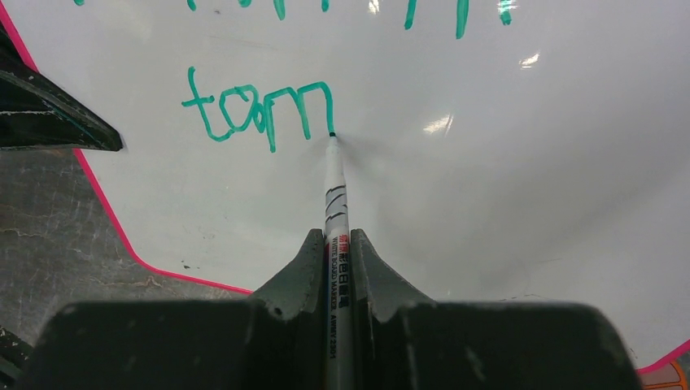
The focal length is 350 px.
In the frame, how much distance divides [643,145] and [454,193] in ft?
0.276

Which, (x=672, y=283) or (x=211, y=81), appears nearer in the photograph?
(x=211, y=81)

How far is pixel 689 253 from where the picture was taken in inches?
7.37

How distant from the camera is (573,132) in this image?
157 mm

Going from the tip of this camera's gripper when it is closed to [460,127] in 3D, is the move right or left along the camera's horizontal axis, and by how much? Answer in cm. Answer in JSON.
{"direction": "right", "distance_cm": 5.7}

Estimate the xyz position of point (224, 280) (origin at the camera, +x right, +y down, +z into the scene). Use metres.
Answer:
(-0.099, 0.071, 0.294)

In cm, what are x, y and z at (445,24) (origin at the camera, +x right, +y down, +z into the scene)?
(4.1, -6.9, 14.0)

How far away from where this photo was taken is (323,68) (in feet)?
0.531

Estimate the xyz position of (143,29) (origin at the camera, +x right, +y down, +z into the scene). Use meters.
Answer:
(-0.096, -0.081, 0.167)

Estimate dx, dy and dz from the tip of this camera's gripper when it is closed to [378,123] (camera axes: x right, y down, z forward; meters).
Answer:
(0.019, -0.053, 0.024)

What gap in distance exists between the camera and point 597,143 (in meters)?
0.158

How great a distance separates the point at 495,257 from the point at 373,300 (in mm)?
166

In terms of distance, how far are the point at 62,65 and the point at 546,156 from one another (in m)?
0.257

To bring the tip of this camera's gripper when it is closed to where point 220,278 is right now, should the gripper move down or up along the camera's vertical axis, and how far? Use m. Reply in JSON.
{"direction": "down", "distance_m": 0.051}

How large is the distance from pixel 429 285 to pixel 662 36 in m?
0.179

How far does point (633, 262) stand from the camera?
19.8 centimetres

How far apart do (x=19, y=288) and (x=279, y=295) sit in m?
0.392

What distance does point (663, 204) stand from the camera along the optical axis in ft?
0.560

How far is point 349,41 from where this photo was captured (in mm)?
152

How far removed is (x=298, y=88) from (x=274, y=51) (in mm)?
20

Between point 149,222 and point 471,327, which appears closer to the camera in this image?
point 471,327

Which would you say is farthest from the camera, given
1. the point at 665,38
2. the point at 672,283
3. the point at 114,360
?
the point at 672,283

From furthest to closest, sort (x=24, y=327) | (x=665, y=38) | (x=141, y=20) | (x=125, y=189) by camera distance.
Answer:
(x=24, y=327) > (x=125, y=189) > (x=141, y=20) > (x=665, y=38)

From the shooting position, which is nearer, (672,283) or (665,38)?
(665,38)

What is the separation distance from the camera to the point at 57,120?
0.206m

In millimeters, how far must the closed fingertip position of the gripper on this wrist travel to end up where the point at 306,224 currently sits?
84

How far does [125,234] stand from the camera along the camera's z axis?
282mm
